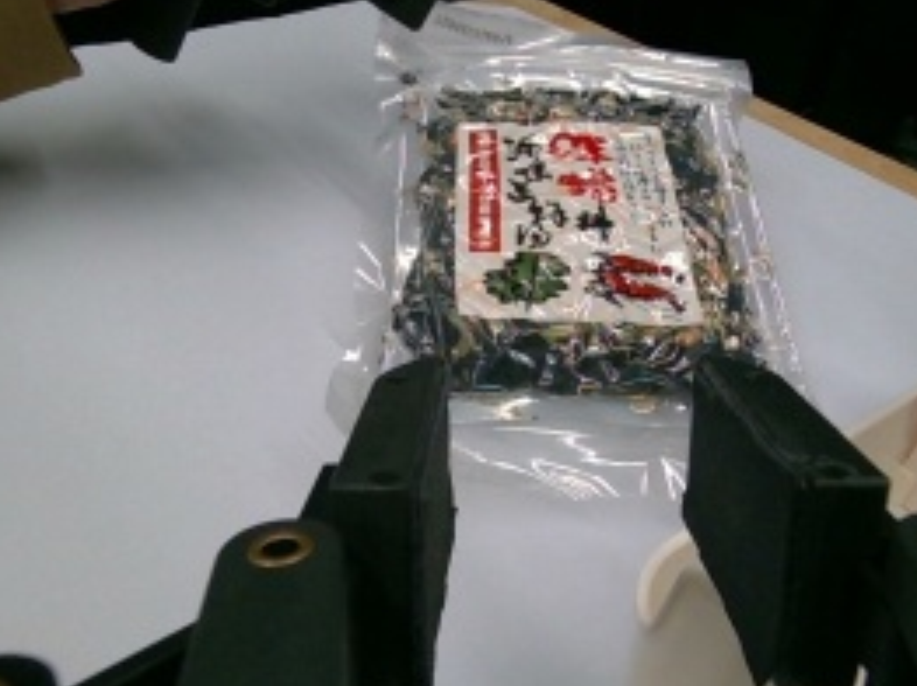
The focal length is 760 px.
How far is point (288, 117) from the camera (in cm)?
46.2
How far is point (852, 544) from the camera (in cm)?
7.2
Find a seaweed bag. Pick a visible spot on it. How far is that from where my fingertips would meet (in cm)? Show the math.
Where the fingertips would meet: at (566, 408), depth ~ 11.2 cm
Seaweed bag: at (586, 267), depth ~ 32.4 cm
Forward = object depth - fingertip depth = 32.4 - 11.2 = 21.2 cm
Right of the fingertips ~ 2.5 cm
Down from the fingertips ~ -4.7 cm
Distance = sqrt(forward**2 + right**2 + down**2) = sqrt(21.2**2 + 2.5**2 + (-4.7)**2) = 21.9 cm
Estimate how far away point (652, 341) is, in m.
0.302
